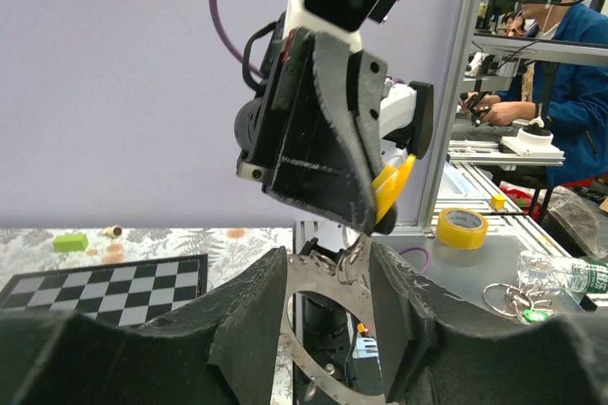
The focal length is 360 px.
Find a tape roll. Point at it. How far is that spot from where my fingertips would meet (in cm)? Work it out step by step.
Where the fingertips would meet: at (326, 252), depth ≈ 14.9 cm
Tape roll: at (463, 225), depth ≈ 79.5 cm
Ahead = object depth − fingertip depth = 79.5 − 14.9 = 64.6 cm
Right of the fingertips ≈ 29.0 cm
Down from the fingertips ≈ 2.4 cm
Straight-line distance = √(ahead² + right² + down²) = √(64.6² + 29.0² + 2.4²) = 70.9 cm
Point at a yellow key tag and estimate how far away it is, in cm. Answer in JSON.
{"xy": [388, 190], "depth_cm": 16.2}
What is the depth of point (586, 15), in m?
1.215
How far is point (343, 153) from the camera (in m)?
0.181
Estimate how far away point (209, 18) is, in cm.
63.5
